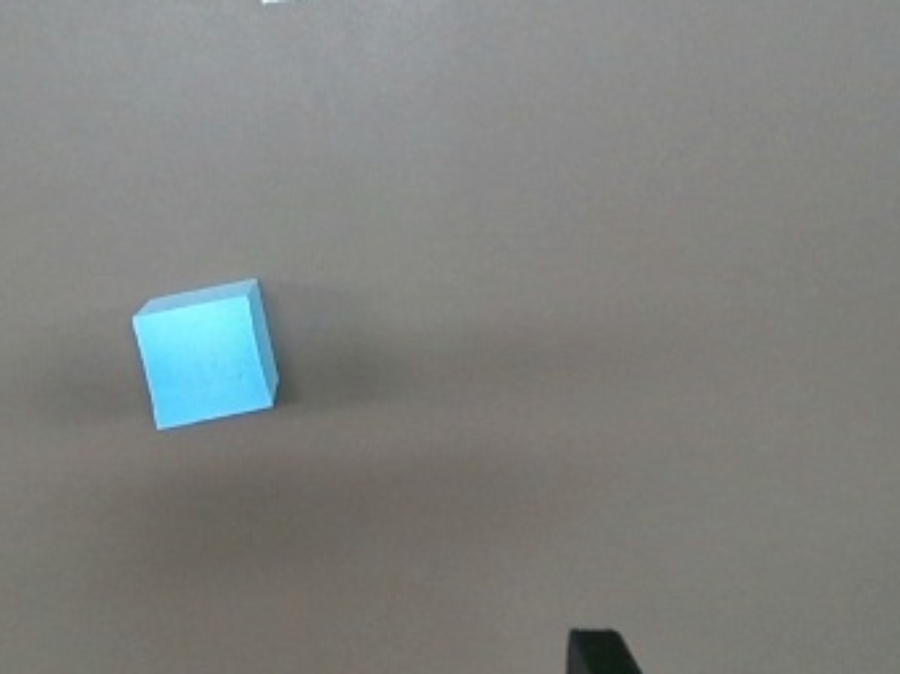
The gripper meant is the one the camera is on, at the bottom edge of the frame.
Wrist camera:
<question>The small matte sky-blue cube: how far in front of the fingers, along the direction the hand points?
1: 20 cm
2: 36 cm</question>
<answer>2</answer>
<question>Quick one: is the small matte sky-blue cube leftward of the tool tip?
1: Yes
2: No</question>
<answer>1</answer>
